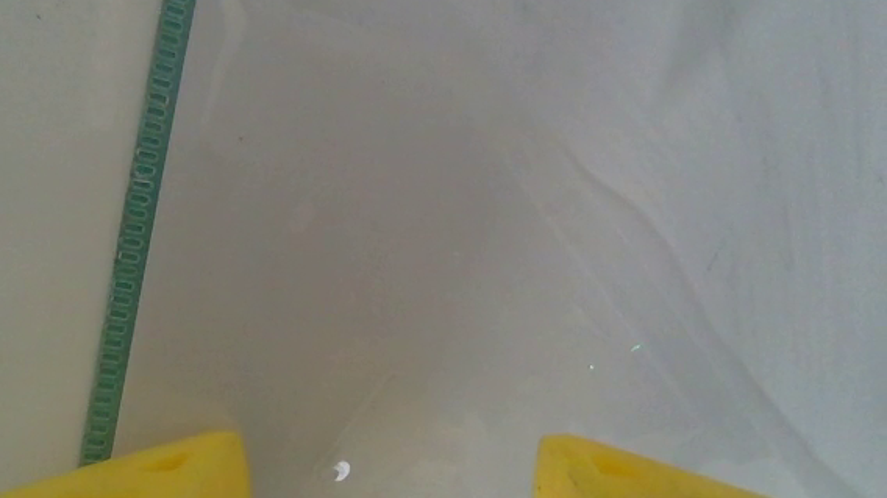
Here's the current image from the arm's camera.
**From the camera's view, is the claim 'the files seen at x=405, y=214 is not right of the thin green ridged strip seen at x=147, y=199' mistaken?
[1] no [2] yes**
[2] yes

**Which is horizontally closer to the left edge of the image, the thin green ridged strip seen at x=147, y=199 or the files seen at x=405, y=214?
[1] the thin green ridged strip [2] the files**
[1] the thin green ridged strip

